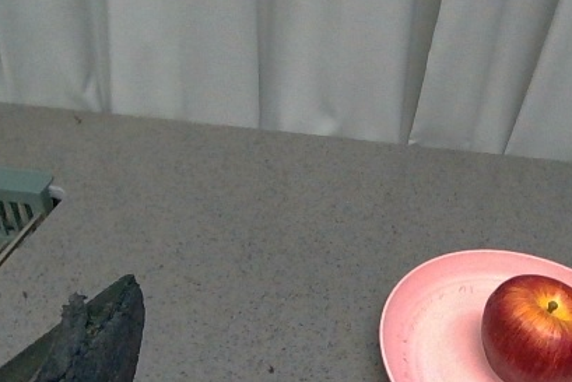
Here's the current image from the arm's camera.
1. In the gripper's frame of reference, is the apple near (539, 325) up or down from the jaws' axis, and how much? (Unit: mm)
Down 201 millimetres
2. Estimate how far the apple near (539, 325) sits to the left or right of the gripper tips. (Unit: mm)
Right 140 millimetres
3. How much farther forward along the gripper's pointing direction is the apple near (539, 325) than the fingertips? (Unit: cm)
20.5 centimetres
